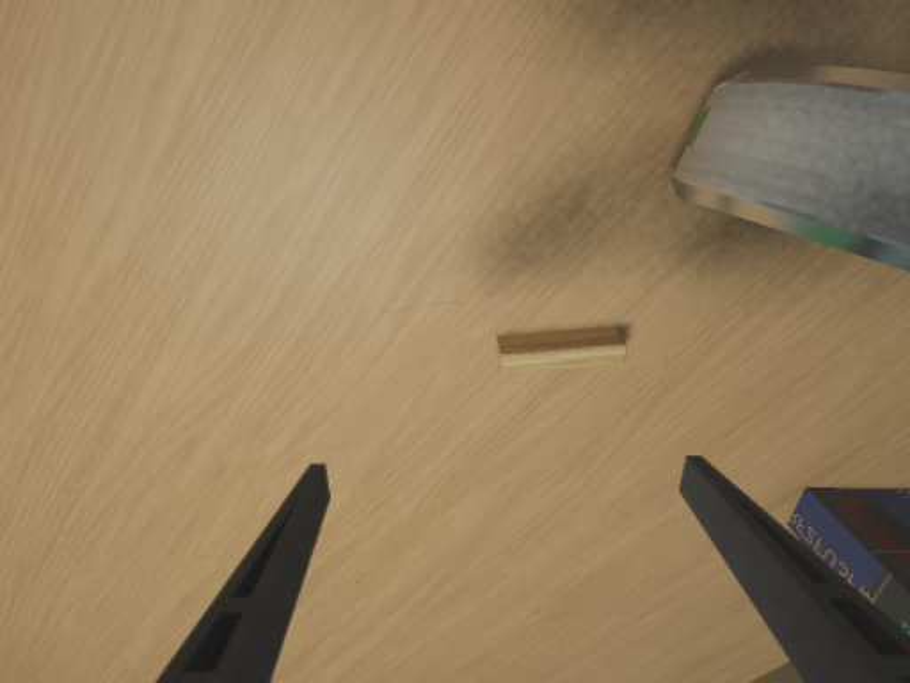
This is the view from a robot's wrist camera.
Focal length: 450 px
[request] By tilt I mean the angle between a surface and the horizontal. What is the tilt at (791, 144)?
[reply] approximately 58°
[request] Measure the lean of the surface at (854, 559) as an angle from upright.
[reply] approximately 0°
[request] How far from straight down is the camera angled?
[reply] approximately 26°
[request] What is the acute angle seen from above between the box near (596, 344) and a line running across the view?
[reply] approximately 5°
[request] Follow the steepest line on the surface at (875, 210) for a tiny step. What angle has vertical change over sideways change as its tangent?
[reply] approximately 28°
